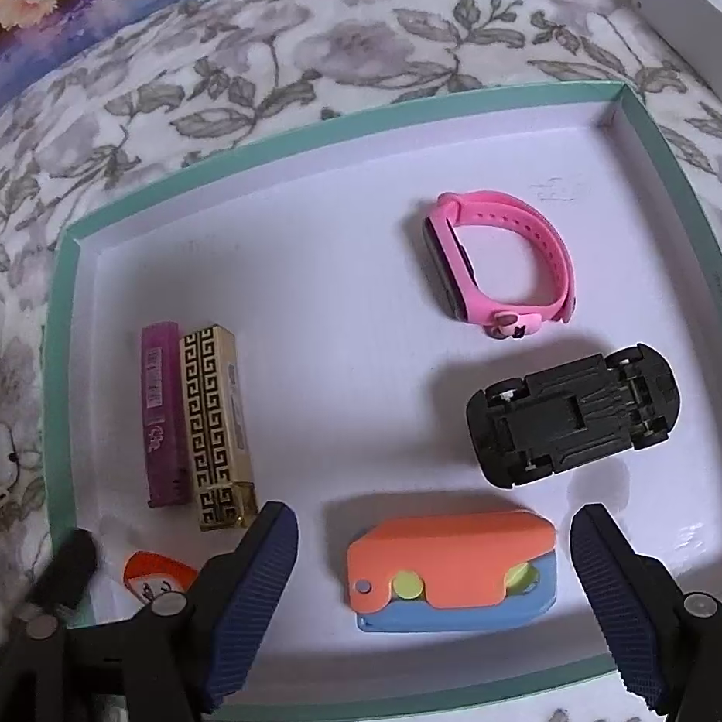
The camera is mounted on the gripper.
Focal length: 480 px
Q: I'm wondering whether the black toy car is less wide than 2 cm.
A. Yes
B. No
A: B
Q: How much distance separates the camera from the orange-and-blue case?
A. 14.4 cm
B. 29.9 cm
C. 129.5 cm
D. 62.2 cm
A: A
Q: Which is at a greater distance from the camera, the floral-patterned bed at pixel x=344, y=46 or the black toy car?
A. the black toy car
B. the floral-patterned bed
A: B
Q: How far is the orange bottle at pixel x=155, y=576 from the teal-rimmed tray at pixel x=708, y=239?
A. 49.5 cm
B. 25.4 cm
C. 96.6 cm
D. 188.3 cm
A: B
